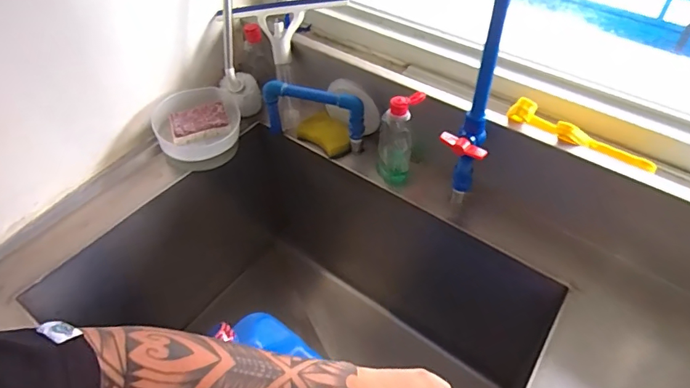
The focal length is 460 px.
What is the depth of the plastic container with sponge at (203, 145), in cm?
82.2
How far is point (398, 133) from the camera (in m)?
0.727
